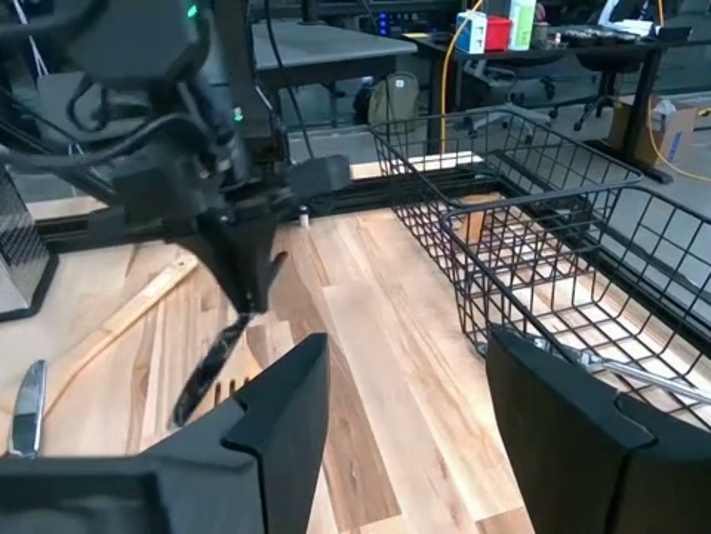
Give me the depth of point column 371, row 61. In inches, please.
43.4 inches
Depth reading at point column 419, row 389, in inches?
16.2 inches
Who's farther from the camera here, point column 163, row 401 or point column 652, row 205?
point column 652, row 205
Need depth of point column 498, row 502 from the camera. In inches, please.
12.7 inches
